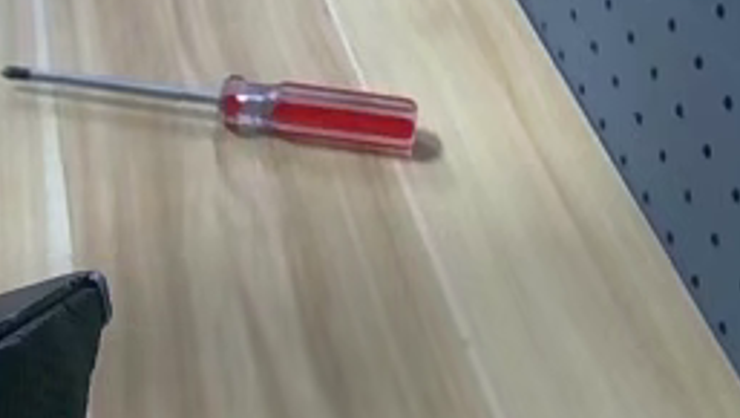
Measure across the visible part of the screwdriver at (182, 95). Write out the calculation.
Actual size ~ 17.6 cm
Opposite edges: (4, 70), (414, 129)
Size in the image = sqrt((414 - 4)**2 + (129 - 70)**2) = 414 px
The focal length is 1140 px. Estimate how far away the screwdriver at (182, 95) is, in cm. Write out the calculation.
Distance from the camera = focal length * actual size / size in the image = 1140 * 17.6 / 414 = 48.5 cm
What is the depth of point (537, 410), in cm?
40.1
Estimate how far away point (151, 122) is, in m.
0.478
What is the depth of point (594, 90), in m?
0.506
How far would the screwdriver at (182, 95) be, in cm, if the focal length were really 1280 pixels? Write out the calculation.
Distance from the camera = focal length * actual size / size in the image = 1280 * 17.6 / 414 = 54.4 cm
